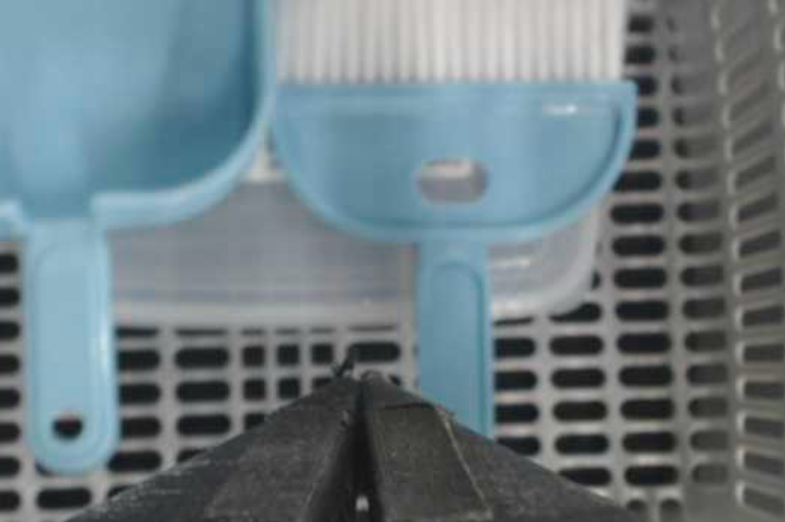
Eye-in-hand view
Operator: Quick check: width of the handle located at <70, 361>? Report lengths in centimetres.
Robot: 2.5 cm
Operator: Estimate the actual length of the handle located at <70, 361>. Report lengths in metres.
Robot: 0.080 m
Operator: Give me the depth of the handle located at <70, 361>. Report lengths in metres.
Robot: 0.291 m
